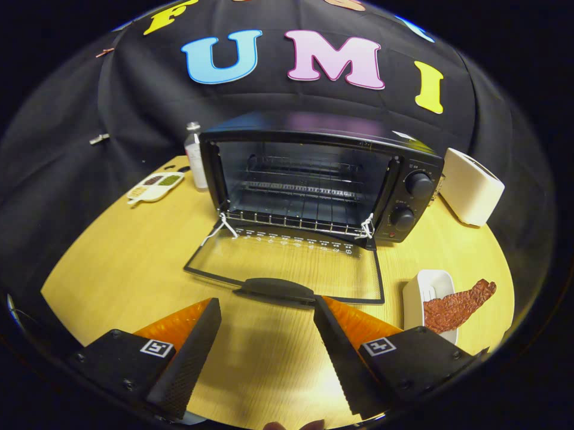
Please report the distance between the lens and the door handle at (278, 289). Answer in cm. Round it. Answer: 21 centimeters
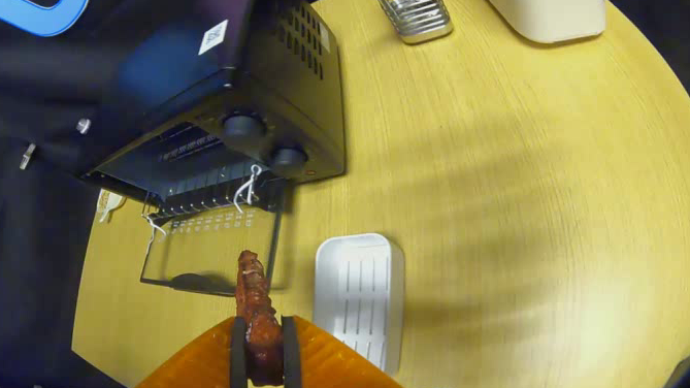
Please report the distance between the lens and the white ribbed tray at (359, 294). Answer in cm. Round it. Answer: 27 centimeters
